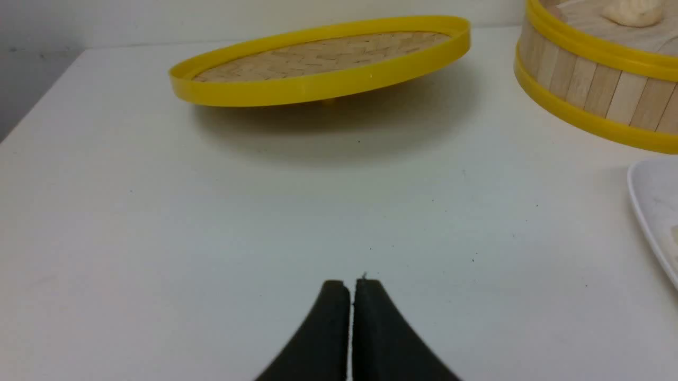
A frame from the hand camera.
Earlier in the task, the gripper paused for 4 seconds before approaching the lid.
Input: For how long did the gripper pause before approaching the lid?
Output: 4 seconds
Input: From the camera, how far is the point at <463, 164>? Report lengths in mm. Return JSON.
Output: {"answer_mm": 376}
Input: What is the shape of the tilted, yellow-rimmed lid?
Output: The lid is round and shallow, like a disc.
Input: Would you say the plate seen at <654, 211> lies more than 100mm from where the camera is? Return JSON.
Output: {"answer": true}
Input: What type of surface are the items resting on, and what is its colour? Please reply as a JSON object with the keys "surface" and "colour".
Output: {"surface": "tabletop", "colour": "white"}
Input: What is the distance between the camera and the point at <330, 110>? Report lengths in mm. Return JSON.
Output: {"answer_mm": 445}
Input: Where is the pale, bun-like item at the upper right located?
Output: In the bamboo steamer basket
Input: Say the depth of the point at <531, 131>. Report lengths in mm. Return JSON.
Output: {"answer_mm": 405}
